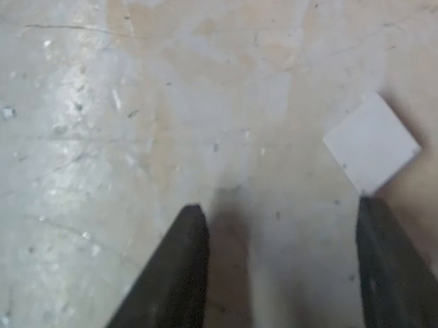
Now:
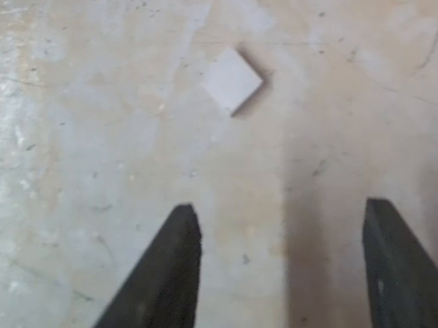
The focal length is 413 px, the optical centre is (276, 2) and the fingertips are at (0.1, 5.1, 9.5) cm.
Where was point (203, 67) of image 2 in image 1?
[341, 5]
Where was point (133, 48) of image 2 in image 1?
out of view
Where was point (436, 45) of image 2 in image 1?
out of view
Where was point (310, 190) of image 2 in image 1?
out of view
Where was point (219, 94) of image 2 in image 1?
[365, 39]
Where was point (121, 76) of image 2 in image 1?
[236, 22]
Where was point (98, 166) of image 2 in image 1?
[218, 136]
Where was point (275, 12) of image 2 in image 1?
out of view
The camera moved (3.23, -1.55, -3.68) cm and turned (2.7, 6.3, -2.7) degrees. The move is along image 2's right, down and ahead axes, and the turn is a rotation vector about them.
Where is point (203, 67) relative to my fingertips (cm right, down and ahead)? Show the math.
Same point in image 1: (341, 5)
Lens distortion: small
With the camera's turn undone = (341, 5) rotated by (-2.7, -6.3, 2.7) degrees = (294, 26)
Disparity in x = 294 - 203 = 91 px
Pixels from centre = 294 - 276 = 18 px
Depth = (focal length · move right - pixels from centre · move ahead) / disparity = (413 · 3.23 - 18 · (-3.68)) / 91 = (1333.99 - (-66.24)) / 91 = 1400.23 / 91 = 15.4 cm
Right of the camera ≈ -2.7 cm
Down from the camera ≈ 2.2 cm
From the fingertips = (right, down, depth) - fingertips = (-2.7, 2.2, 15.4) - (0.1, 5.1, 9.5) = (-2.8, -2.9, 5.9) cm
If I closed now, would that point be between the fingertips? no
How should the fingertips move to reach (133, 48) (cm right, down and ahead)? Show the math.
Same point in image 1: out of view, so can't triangulate
Depth by eye ≈ 15.5 cm
Right of the camera = (x - centre x) · depth / focal length = (133 - 276) · 15.5 / 413 = -5.4 cm
Down from the camera = (y - centre y) · depth / focal length = (48 - 2) · 15.5 / 413 = 1.7 cm
From the fingertips = (right, down, depth) - fingertips = (-5.4, 1.7, 15.5) - (0.1, 5.1, 9.5) = (-5.5, -3.4, 6.0) cm
If I closed now, would that point be between the fingertips? no
